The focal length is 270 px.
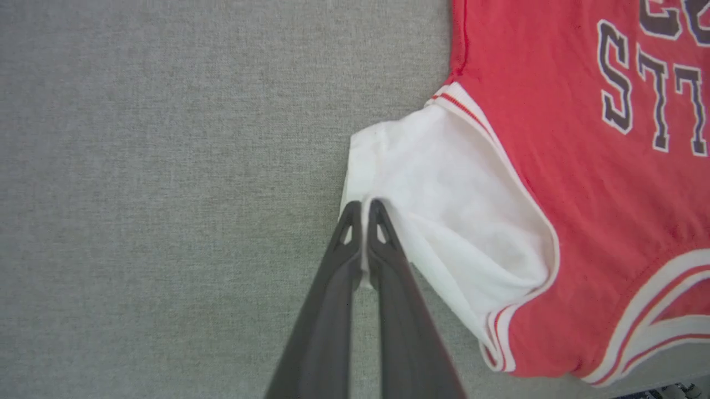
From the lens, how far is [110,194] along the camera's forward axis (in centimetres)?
13.2

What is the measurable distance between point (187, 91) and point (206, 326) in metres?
0.121

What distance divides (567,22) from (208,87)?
21.0 cm

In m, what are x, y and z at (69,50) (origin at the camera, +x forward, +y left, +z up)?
(0.137, 0.154, 0.076)

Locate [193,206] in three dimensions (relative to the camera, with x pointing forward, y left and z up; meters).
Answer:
(0.135, 0.081, -0.008)

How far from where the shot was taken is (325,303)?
64 mm

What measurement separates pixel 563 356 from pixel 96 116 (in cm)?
28.1

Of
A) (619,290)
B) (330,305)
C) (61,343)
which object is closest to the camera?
(330,305)

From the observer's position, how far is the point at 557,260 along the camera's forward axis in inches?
5.54

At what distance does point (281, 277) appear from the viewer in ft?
0.450

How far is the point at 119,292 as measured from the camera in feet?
0.425

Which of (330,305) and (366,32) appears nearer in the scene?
(330,305)

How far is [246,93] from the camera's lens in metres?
0.140

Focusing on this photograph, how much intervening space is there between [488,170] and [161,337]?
0.188 meters

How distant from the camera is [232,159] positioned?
13.8 cm

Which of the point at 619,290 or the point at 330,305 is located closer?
the point at 330,305

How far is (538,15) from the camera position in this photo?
0.154 metres

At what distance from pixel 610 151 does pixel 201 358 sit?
25.2cm

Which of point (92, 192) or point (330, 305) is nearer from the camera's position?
point (330, 305)

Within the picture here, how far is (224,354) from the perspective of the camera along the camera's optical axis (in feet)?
0.439

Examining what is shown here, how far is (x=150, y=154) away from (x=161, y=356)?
10.2 centimetres

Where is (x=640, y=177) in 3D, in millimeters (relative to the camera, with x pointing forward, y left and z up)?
(150, -168, 7)

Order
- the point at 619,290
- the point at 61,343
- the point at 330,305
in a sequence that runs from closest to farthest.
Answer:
the point at 330,305
the point at 61,343
the point at 619,290
